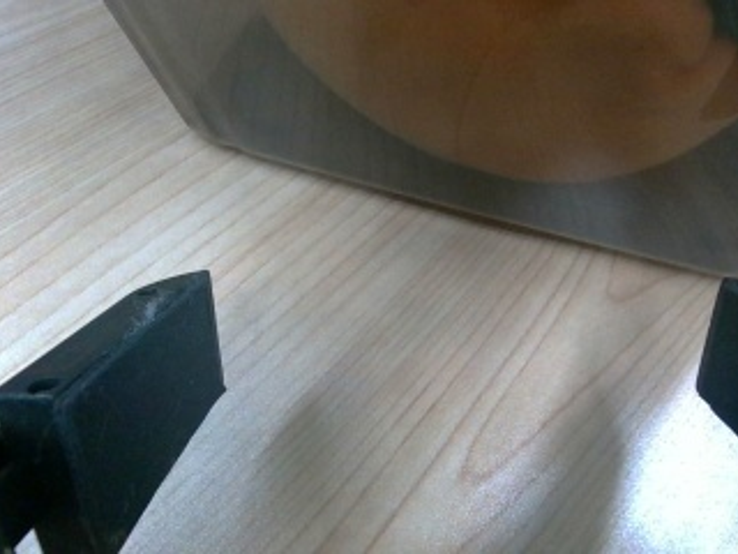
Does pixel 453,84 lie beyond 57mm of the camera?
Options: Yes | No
Yes
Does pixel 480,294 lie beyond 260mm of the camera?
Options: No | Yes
No
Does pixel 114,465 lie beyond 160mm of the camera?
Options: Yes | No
No
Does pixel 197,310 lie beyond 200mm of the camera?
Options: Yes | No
No
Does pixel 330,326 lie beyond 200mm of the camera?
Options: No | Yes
No
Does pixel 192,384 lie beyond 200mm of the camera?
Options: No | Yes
No
